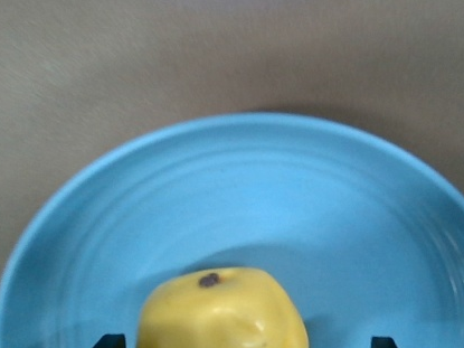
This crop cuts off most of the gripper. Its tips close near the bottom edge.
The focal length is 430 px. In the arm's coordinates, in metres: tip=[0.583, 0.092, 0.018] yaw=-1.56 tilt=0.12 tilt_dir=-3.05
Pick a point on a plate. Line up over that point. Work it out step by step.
Plate: at (376, 248)
Spot straight below the gripper: (252, 347)
Gap right in the picture ≈ 0.050 m
Gap up in the picture ≈ 0.030 m
Picture right, in the arm's axes = (cos(yaw), sin(yaw)) = (cos(-1.56), sin(-1.56)) = (0.011, -1.000)
Picture up, in the arm's axes = (-sin(yaw), cos(yaw)) = (1.000, 0.011)
Move = gap right · picture right + gap up · picture up = 0.050 · (0.011, -1.000) + 0.030 · (1.000, 0.011) = (0.031, -0.050) m
New position = tip + move = (0.583, 0.092) + (0.031, -0.050) = (0.614, 0.042) m
Distance to move = √(0.031² + (-0.050)²) = 0.059 m
Lined up already (within 0.02 m)? 0.059 ≥ 0.02, so no
